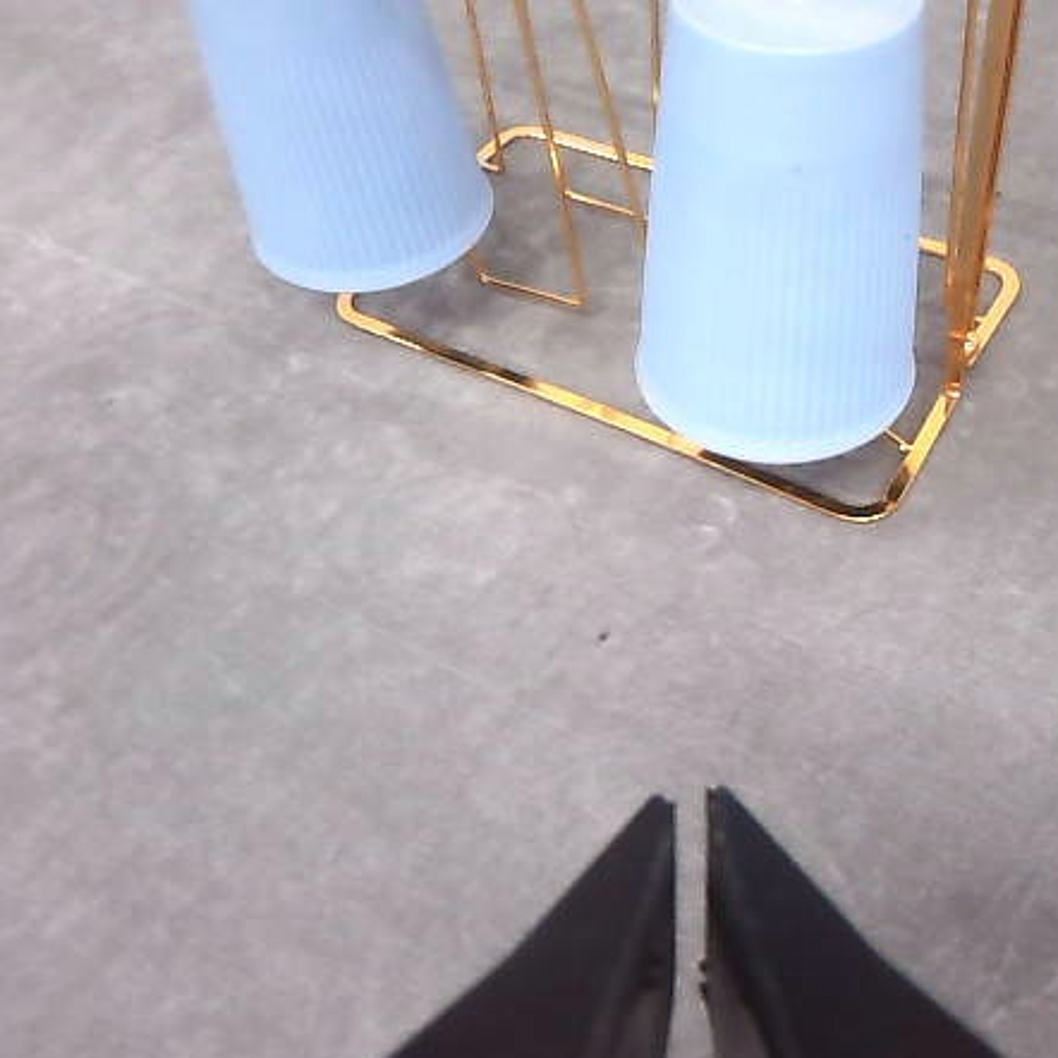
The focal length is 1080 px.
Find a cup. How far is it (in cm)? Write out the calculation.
Pixel: (367, 192)
Endpoints: (232, 160), (456, 99)
Apparent size = sqrt((456 - 232)^2 + (160 - 99)^2) = 232 px
Real size: about 7.1 cm
Distance = focal length * real size / apparent size = 1080 * 7.1 / 232 = 33.1 cm
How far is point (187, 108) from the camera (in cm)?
50.1
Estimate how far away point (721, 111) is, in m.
0.235
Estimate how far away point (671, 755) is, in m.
0.296
